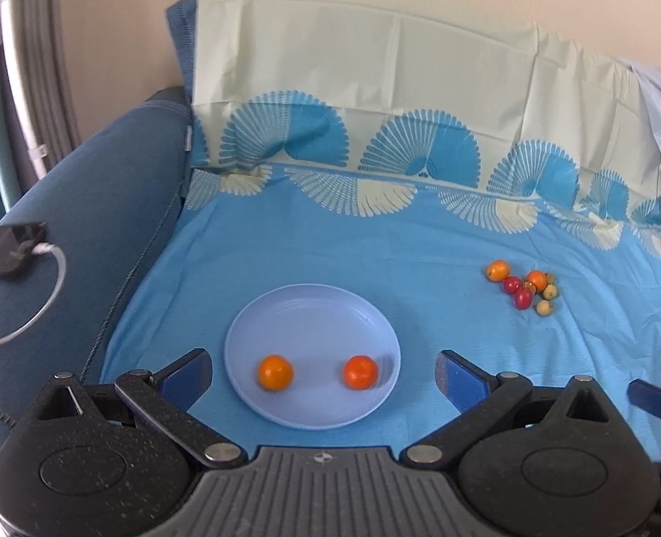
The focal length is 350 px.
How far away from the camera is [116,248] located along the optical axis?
371 mm

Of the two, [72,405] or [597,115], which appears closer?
[72,405]

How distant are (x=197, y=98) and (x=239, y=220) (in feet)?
0.898

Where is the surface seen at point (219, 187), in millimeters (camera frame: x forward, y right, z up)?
(619, -210, 155)

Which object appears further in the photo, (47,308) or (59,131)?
(59,131)

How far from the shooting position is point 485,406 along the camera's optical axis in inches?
3.01

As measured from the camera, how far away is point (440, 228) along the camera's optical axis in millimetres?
592

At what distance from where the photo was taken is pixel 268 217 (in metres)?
0.566

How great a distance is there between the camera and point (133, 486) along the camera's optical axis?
0.146 feet

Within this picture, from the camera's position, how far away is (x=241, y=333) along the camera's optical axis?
380 mm

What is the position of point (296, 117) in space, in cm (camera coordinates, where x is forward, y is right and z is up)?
(60.9, -6.4, 28.8)

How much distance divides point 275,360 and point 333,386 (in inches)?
2.77

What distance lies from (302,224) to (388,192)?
0.199 m

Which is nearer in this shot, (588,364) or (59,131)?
(588,364)

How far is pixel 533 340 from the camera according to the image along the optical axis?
0.424 meters

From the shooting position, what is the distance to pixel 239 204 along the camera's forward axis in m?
0.582

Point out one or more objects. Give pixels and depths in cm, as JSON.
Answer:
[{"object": "pale blue round plate", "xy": [312, 316], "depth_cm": 42.2}]

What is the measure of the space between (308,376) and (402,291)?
0.191 m
